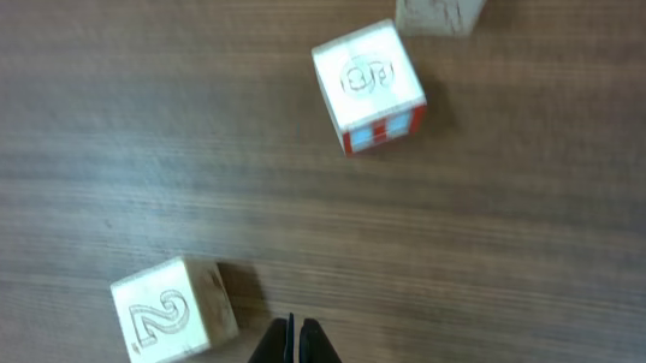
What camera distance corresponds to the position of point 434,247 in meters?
0.15

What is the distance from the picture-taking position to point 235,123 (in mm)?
167

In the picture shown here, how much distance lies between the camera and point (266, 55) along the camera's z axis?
0.565 feet

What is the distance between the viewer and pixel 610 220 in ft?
0.47

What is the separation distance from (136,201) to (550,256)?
16.5 centimetres

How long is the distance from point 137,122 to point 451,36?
141 millimetres

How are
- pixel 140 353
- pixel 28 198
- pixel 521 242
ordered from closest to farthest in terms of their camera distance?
pixel 140 353
pixel 521 242
pixel 28 198

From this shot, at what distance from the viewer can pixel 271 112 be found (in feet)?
0.55

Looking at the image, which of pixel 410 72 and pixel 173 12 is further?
pixel 173 12

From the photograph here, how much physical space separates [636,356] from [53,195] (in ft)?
0.78

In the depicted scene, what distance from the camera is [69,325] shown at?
157 millimetres

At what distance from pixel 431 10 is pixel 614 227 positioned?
0.10 metres

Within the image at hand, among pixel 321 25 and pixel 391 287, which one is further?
pixel 321 25

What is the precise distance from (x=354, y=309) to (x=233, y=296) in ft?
0.16

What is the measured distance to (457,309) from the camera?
14.3 cm

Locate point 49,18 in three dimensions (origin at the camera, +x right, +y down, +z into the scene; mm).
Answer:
(-139, -83, 190)

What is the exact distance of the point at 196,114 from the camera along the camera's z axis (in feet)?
0.56

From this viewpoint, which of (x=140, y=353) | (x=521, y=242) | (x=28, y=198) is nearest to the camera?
(x=140, y=353)

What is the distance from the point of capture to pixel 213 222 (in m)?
0.16

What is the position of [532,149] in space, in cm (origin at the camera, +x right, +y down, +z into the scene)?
(7.8, -1.2, 15.2)

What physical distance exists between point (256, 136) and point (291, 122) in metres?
0.02

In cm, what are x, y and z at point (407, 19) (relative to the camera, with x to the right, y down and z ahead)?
(3.3, -6.4, 15.8)
